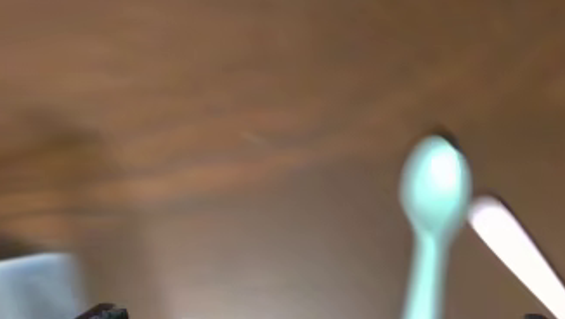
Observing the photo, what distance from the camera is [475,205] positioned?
322mm

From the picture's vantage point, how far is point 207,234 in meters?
0.34

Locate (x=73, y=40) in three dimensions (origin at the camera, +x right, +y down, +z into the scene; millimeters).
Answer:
(-125, -72, 344)

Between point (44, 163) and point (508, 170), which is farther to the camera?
point (44, 163)

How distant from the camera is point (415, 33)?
0.33 m

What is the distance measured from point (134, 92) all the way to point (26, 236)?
109 millimetres

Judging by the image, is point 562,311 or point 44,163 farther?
point 44,163

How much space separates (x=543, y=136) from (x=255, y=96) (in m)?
0.17

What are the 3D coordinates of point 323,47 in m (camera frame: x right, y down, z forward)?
(0.025, -0.066, 0.330)

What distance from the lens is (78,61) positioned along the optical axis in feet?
1.13

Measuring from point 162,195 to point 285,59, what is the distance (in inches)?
4.28

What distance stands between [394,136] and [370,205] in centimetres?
4.3

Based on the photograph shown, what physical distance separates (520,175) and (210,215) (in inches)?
7.22

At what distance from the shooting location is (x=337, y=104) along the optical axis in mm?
330

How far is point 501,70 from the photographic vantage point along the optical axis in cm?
32.0

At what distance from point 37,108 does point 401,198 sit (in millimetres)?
225

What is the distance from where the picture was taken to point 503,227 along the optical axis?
31.4 cm

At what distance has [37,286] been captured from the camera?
347 mm

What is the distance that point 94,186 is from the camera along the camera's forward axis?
0.34 metres

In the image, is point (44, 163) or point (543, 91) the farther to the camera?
point (44, 163)

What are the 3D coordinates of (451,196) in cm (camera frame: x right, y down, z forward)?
(9.7, 2.1, 31.8)
